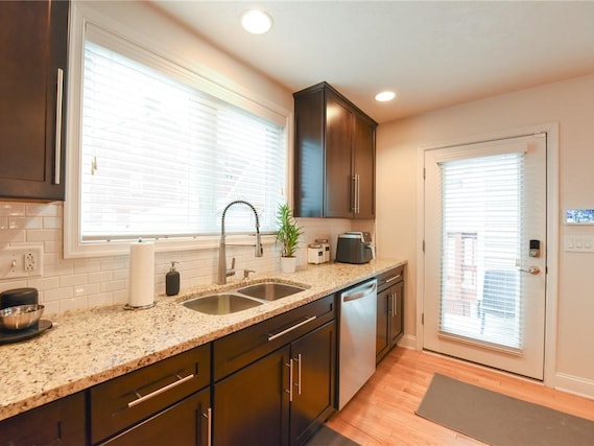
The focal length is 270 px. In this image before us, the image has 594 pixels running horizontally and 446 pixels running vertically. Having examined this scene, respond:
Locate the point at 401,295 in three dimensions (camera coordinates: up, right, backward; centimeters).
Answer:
(-77, 110, -293)

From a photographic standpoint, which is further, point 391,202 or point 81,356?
point 391,202

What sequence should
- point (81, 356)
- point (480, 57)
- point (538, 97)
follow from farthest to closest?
1. point (538, 97)
2. point (480, 57)
3. point (81, 356)

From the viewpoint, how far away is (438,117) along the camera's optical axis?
282 centimetres

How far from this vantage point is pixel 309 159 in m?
2.41

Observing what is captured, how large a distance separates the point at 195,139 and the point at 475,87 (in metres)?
2.36

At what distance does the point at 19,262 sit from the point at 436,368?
3.10 metres

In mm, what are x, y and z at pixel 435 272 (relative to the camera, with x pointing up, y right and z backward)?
(-499, 1402, -2819)

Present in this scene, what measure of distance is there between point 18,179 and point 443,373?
313 cm

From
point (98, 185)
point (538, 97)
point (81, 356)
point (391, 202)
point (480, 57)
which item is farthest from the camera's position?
point (391, 202)

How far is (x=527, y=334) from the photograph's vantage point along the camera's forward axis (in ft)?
7.88

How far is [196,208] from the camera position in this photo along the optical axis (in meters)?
1.77

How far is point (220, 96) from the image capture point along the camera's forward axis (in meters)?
1.84

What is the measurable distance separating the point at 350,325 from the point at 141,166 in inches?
65.8

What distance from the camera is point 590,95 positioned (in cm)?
220

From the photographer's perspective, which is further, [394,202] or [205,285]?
[394,202]

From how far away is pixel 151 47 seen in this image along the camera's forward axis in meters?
1.47

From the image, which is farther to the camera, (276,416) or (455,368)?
(455,368)

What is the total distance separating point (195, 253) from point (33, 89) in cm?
109

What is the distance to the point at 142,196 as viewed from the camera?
1488mm

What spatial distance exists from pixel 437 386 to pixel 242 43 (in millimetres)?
2988

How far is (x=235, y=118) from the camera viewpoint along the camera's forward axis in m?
2.01

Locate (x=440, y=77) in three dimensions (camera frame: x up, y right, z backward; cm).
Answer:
(117, 114, -223)
